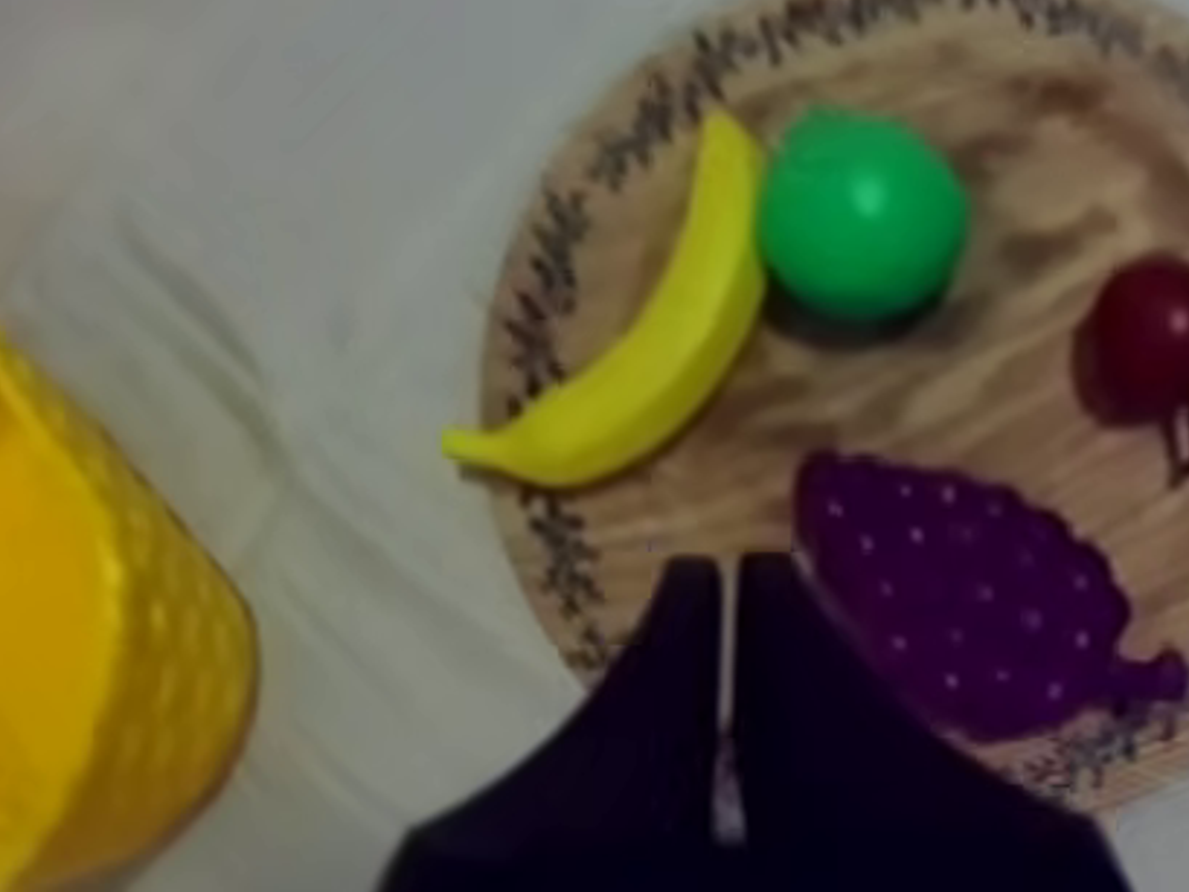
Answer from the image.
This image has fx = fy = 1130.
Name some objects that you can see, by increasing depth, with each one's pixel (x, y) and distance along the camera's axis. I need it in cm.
purple toy grapes: [981, 605], 30.9 cm
green toy fruit: [861, 222], 34.2 cm
yellow toy banana: [702, 312], 36.9 cm

